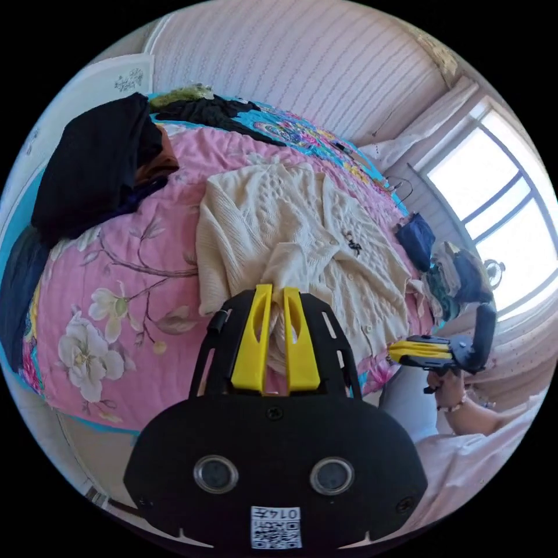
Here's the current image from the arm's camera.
distance camera to the point at (x=361, y=260)	0.423 metres
depth of the point at (x=206, y=251)	0.234 metres
estimated 3D distance, the point at (x=333, y=371) to the point at (x=206, y=251)	0.237 metres
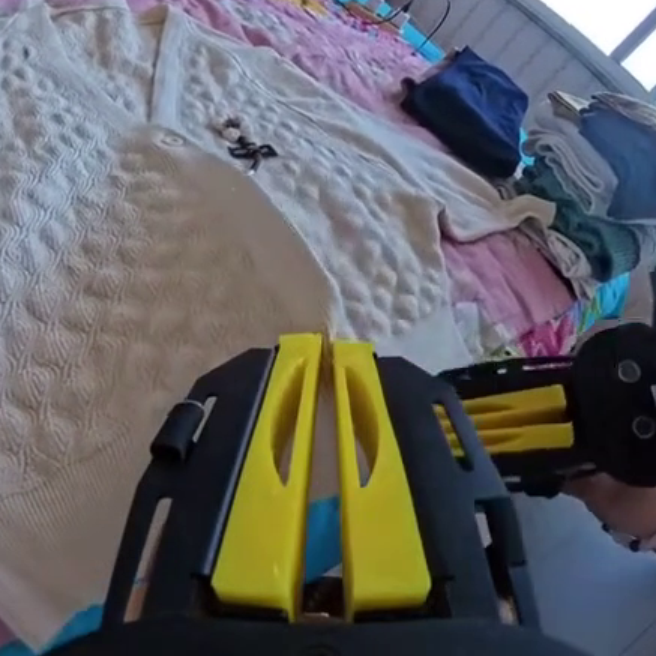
distance camera to the point at (x=281, y=380)	0.102 metres
depth of the point at (x=141, y=6)	0.494 metres
estimated 3D distance, the point at (x=647, y=57) to the point at (x=617, y=236)	1.513 metres
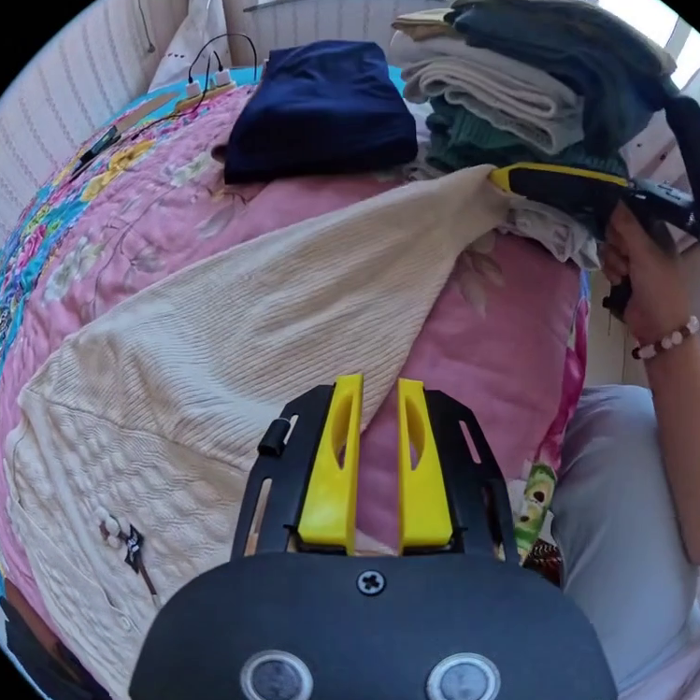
distance camera to the point at (x=185, y=303)	0.241 metres
depth of the point at (x=275, y=157)	0.278 metres
estimated 3D distance, the point at (x=207, y=450) to the point at (x=386, y=300)	0.188 metres
